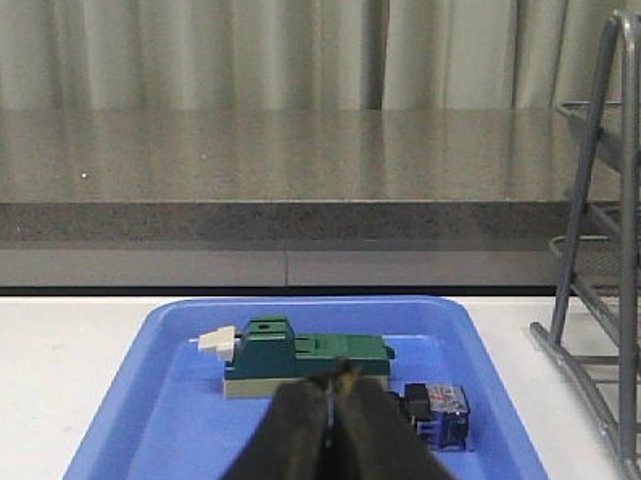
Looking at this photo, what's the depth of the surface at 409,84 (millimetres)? I'd estimate 1294 mm.
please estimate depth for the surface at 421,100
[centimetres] The depth is 131.0 cm.
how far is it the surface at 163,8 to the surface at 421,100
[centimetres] About 44.0 cm.
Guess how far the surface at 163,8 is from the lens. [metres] Close to 1.263 m.
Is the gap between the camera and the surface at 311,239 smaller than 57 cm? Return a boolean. False
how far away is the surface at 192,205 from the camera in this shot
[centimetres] I'd estimate 73.8 cm.
